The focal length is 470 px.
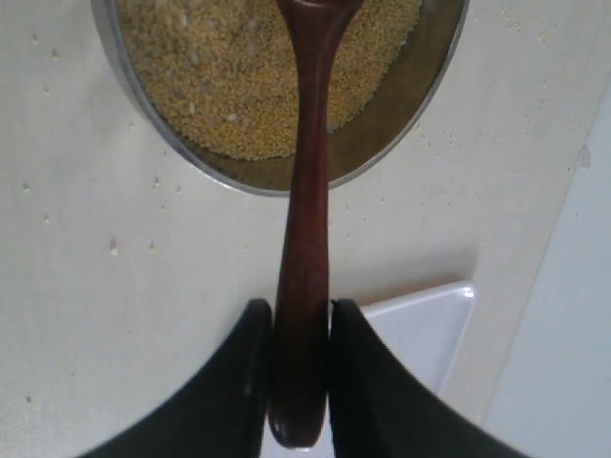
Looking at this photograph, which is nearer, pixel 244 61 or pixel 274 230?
pixel 244 61

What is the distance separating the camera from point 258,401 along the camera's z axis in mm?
82

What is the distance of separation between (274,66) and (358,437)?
0.138 metres

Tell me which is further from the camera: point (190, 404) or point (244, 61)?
point (244, 61)

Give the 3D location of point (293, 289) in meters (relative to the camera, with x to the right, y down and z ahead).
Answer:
(-0.002, 0.018, 0.106)

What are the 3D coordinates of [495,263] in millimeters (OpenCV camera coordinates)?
(186, 54, 459)

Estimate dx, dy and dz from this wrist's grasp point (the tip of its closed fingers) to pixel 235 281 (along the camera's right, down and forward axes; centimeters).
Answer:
(-3.8, 0.9, 14.3)

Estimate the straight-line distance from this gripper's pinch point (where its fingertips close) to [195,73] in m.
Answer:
0.091

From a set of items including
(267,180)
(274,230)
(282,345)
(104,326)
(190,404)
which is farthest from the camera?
(274,230)

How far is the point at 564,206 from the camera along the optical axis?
1.638 ft

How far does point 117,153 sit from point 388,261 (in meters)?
0.215

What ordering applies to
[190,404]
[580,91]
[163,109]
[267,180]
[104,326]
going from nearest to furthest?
1. [190,404]
2. [163,109]
3. [267,180]
4. [104,326]
5. [580,91]

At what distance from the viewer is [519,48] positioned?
33.6 cm

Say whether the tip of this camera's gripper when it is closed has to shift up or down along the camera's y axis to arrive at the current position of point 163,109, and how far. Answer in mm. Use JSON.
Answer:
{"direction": "up", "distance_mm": 63}

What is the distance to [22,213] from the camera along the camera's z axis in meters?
0.182

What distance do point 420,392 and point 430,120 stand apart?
25.6 centimetres

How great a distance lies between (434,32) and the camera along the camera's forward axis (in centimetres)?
19.6

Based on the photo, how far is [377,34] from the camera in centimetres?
19.3

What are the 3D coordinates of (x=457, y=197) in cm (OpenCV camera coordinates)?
(12.0, -0.9, 36.8)

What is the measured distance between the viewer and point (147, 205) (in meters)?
0.212

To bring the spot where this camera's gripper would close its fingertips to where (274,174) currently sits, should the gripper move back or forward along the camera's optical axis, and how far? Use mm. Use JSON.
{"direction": "forward", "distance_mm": 60}

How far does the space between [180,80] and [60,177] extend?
0.234 feet

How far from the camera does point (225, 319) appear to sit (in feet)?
0.886

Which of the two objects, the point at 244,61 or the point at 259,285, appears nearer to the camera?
the point at 244,61

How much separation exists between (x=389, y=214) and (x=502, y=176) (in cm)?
13.4

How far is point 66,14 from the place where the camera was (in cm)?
16.5

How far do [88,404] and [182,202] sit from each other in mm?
113
